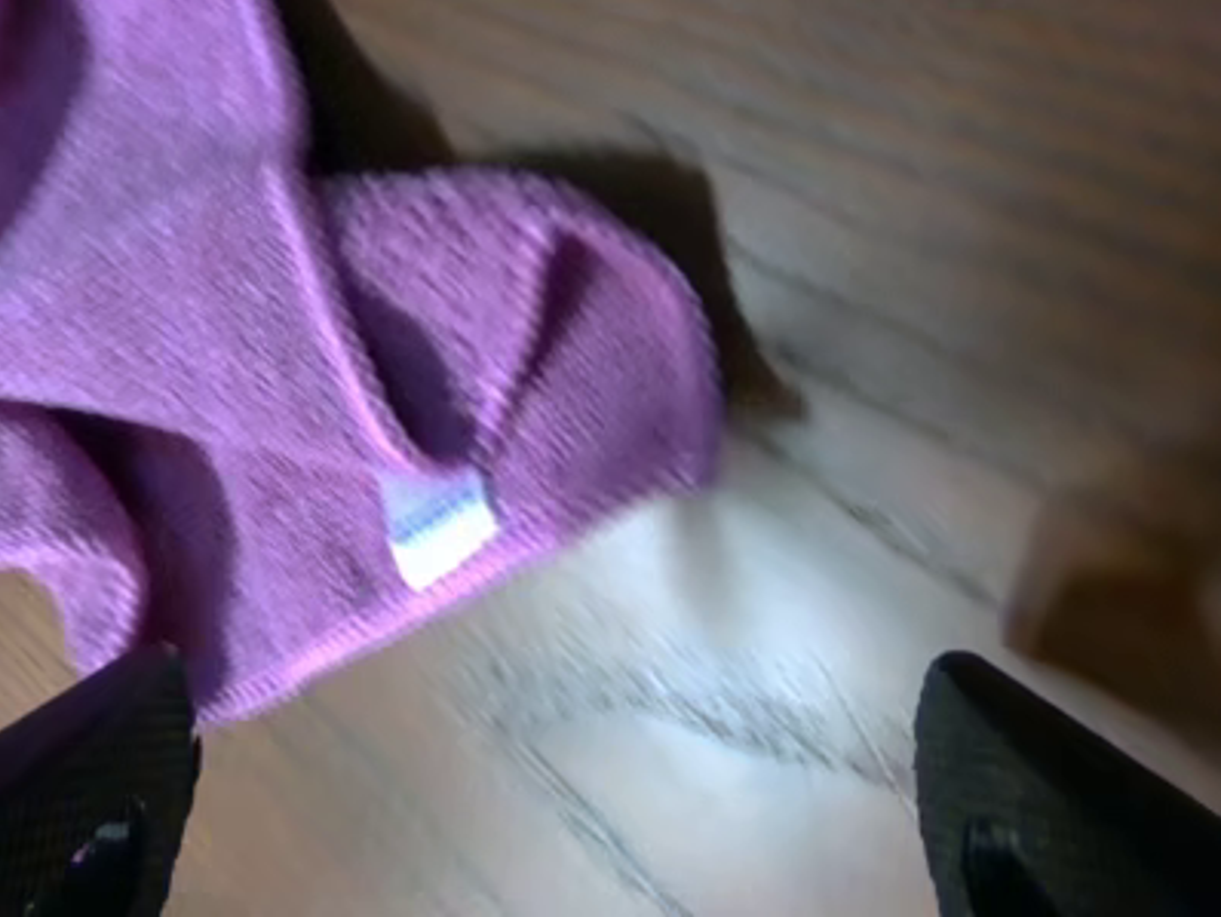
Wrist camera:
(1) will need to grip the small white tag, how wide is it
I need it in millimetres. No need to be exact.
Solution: 13 millimeters
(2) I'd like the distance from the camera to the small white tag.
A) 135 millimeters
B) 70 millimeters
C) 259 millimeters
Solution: A) 135 millimeters
